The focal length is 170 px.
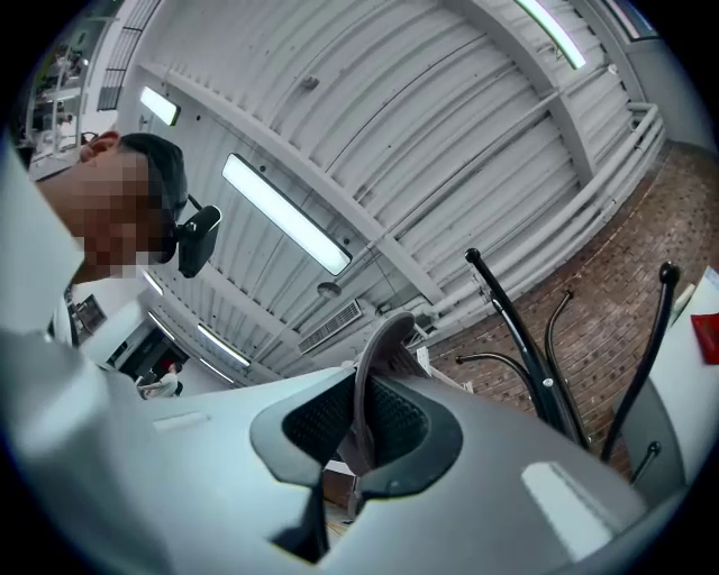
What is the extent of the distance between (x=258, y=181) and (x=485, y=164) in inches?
63.56

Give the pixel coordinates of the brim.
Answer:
(371, 359)

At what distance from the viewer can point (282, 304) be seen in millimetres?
2080

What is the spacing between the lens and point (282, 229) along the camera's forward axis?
1075mm

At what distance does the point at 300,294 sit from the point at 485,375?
193.9 cm

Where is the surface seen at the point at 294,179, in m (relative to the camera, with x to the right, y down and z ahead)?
(-0.562, -0.887, 1.219)

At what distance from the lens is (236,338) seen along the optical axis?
2942mm

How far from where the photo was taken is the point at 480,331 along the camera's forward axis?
1230 millimetres

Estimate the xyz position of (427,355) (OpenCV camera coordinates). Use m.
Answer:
(0.320, 0.345, 0.776)

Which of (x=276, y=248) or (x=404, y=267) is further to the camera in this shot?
(x=276, y=248)

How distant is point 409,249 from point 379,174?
2.179 ft

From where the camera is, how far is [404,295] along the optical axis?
1.710 meters

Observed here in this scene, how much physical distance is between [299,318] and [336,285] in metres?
1.210

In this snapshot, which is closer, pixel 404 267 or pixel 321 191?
pixel 321 191

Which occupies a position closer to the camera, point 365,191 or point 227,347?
point 365,191

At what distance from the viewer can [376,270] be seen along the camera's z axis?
159.2cm

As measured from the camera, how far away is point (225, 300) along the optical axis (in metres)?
2.283

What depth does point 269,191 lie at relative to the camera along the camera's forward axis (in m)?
0.949
